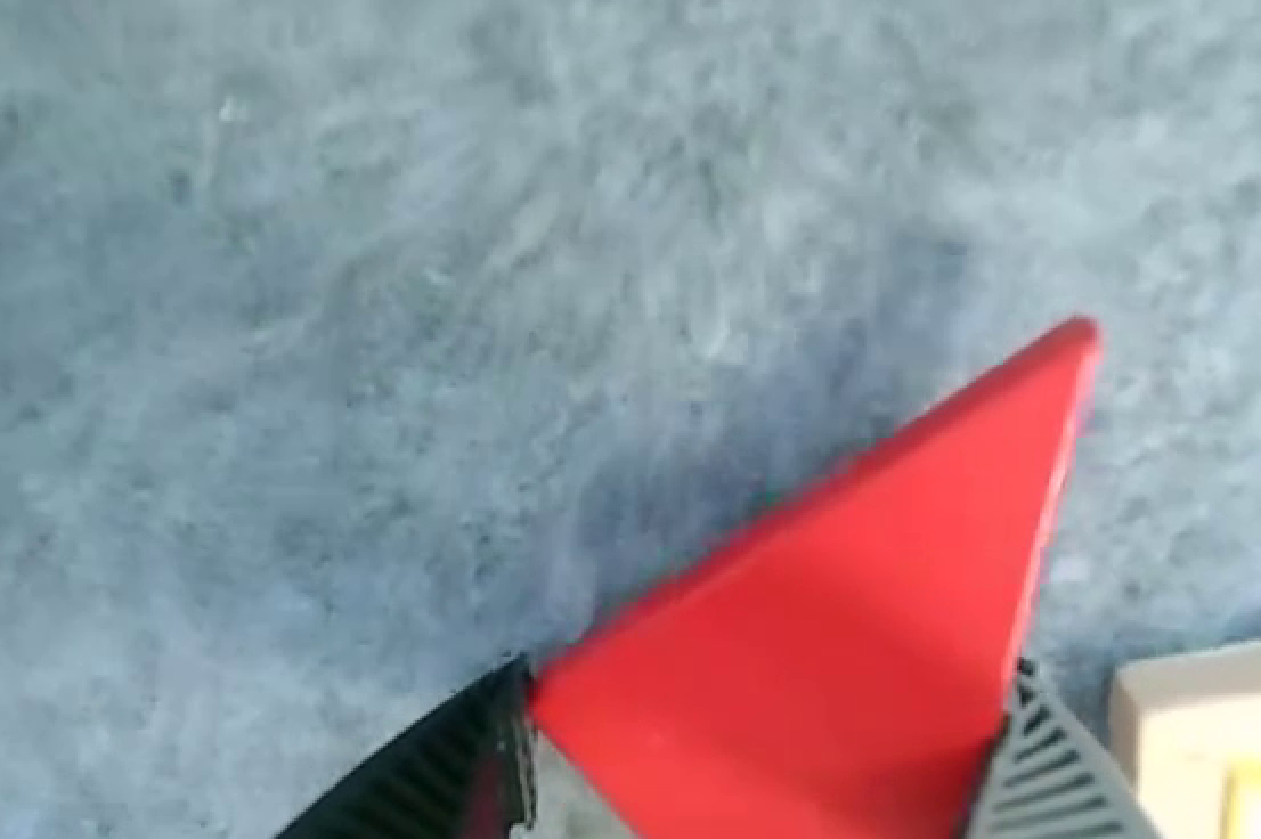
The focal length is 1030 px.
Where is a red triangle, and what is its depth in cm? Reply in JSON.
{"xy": [787, 717], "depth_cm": 10.8}
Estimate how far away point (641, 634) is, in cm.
10.7
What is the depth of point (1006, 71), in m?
0.08
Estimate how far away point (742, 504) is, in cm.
10.7
